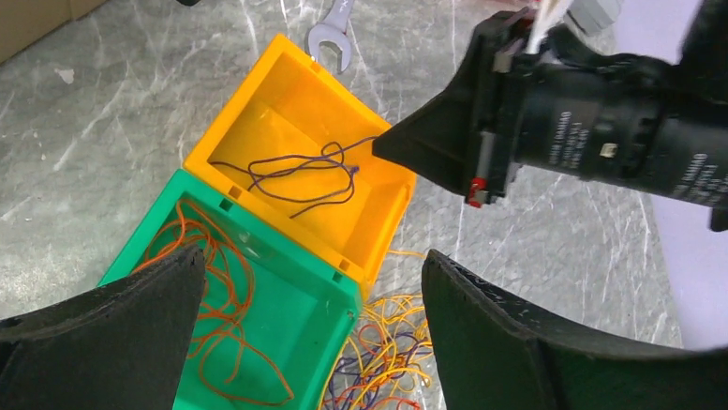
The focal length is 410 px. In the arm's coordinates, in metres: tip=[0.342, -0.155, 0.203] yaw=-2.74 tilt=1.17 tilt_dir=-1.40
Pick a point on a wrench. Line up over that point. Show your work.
Wrench: pixel (329, 31)
Spot straight below the gripper: (206, 276)
Offset right in the picture ≈ 0.092 m
Offset up in the picture ≈ 0.235 m
Picture right, in the arm's axes = (cos(yaw), sin(yaw)) = (cos(-2.74), sin(-2.74)) = (-0.920, -0.391)
Picture up, in the arm's axes = (-sin(yaw), cos(yaw)) = (0.391, -0.920)
Move = offset right × picture right + offset up × picture up = 0.092 × (-0.920, -0.391) + 0.235 × (0.391, -0.920) = (0.007, -0.252) m
Target = tip + move = (0.342, -0.155) + (0.007, -0.252) = (0.349, -0.407) m
Length of the move = √(0.007² + (-0.252)²) = 0.252 m
Lined up before moving (within 0.02 m)? 0.252 ≥ 0.02, so no
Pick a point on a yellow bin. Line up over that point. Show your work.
Yellow bin: pixel (293, 111)
Spot straight below the gripper: (206, 276)
Offset right in the picture ≈ 0.055 m
Offset up in the picture ≈ 0.139 m
Picture right, in the arm's axes = (cos(yaw), sin(yaw)) = (cos(-2.74), sin(-2.74)) = (-0.920, -0.391)
Picture up, in the arm's axes = (-sin(yaw), cos(yaw)) = (0.391, -0.920)
Move = offset right × picture right + offset up × picture up = 0.055 × (-0.920, -0.391) + 0.139 × (0.391, -0.920) = (0.004, -0.149) m
Target = tip + move = (0.342, -0.155) + (0.004, -0.149) = (0.346, -0.304) m
Length of the move = √(0.004² + (-0.149)²) = 0.149 m
Lined up before moving (within 0.02 m)? 0.149 ≥ 0.02, so no
